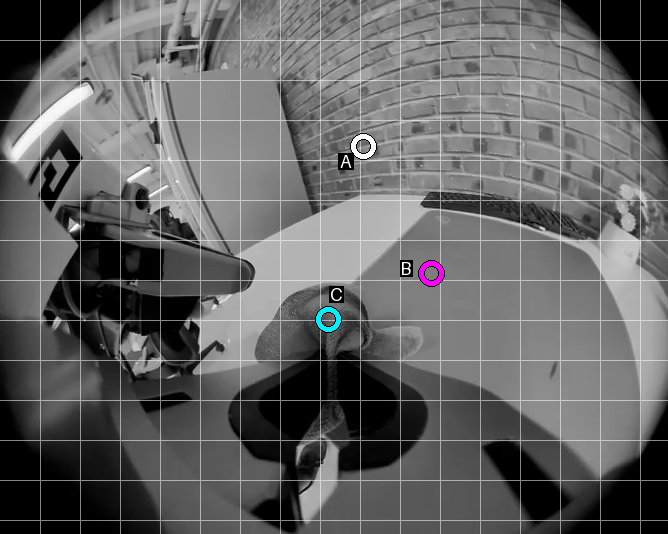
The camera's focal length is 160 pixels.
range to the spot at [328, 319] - 11.1 cm
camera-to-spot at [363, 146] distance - 51.4 cm
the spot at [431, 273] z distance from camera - 17.8 cm
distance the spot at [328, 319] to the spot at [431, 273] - 14.6 cm
